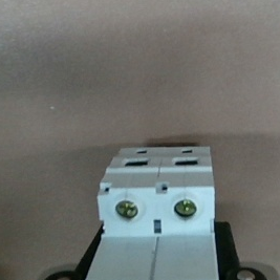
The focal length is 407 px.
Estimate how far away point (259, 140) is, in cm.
17.4
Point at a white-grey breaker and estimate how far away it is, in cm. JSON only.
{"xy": [156, 236], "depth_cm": 13.5}
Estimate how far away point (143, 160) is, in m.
0.158
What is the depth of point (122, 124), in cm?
17.6
